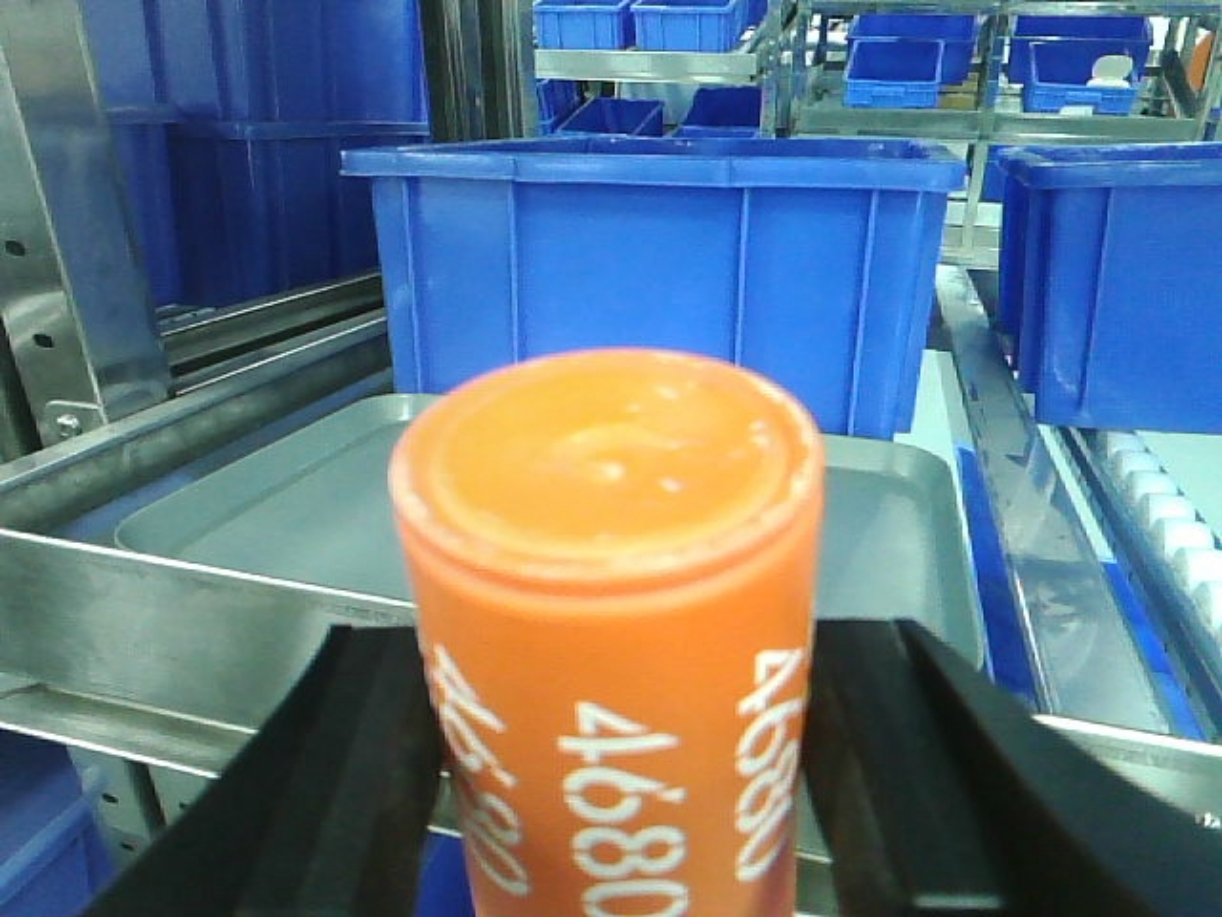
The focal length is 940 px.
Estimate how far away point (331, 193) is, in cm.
97.7
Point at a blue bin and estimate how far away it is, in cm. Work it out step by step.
Position in the image: (650, 287)
Edge pixels: (380, 269), (933, 291)
Size in the image = √((933 − 380)² + (291 − 269)²) = 553 px
Physical size ≈ 32.8 cm
Distance from the camera = focal length × physical size / size in the image = 940 × 32.8 / 553 = 55.8 cm
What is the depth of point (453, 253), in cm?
56.9
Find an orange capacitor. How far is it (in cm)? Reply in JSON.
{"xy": [608, 572], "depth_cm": 8.0}
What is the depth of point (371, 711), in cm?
9.6
